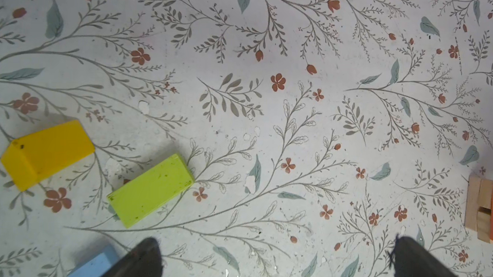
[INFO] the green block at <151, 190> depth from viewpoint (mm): 205
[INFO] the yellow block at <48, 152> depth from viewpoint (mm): 183
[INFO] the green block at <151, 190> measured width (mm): 30
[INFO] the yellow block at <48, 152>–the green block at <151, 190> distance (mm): 76
